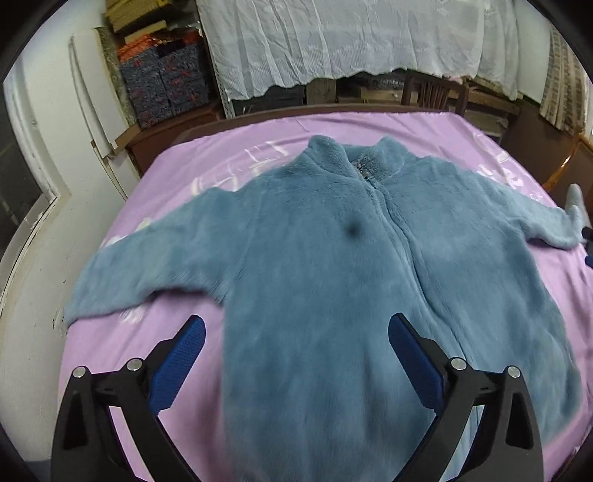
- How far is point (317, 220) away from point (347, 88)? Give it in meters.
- 1.183m
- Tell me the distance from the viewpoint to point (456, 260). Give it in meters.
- 0.186m
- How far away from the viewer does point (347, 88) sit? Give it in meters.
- 1.002m
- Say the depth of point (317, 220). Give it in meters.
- 0.237m
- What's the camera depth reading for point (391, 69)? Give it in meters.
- 0.818m
